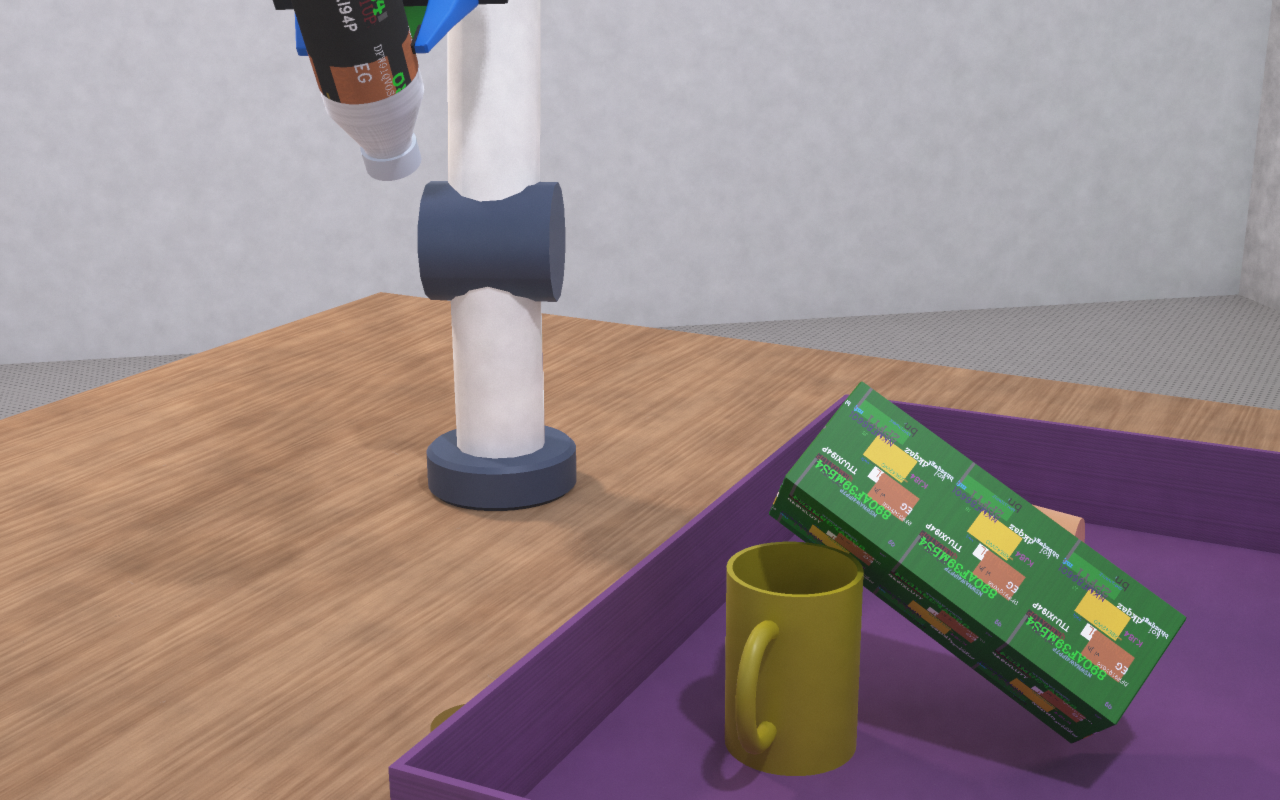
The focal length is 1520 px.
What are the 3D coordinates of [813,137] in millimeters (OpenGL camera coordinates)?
(495, 749, -4335)

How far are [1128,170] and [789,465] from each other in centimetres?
381.9

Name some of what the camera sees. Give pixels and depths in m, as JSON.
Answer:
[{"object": "mug", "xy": [792, 657], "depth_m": 0.762}]

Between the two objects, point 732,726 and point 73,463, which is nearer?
point 732,726

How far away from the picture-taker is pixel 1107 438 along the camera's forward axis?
108.3cm

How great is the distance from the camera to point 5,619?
0.972 metres

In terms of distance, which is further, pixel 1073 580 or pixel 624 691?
pixel 624 691

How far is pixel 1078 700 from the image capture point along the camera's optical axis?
0.747 meters

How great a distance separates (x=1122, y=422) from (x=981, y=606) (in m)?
0.638

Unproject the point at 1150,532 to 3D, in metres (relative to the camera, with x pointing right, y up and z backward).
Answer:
(0.365, -0.095, -1.088)

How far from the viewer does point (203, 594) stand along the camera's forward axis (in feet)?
3.302

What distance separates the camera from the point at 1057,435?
3.605 feet

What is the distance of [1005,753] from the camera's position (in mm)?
802

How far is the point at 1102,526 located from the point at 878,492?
0.392 meters

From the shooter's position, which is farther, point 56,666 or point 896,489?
point 56,666

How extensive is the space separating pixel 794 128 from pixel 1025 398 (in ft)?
9.886

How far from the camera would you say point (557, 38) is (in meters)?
4.116

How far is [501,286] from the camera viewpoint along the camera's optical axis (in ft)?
3.649
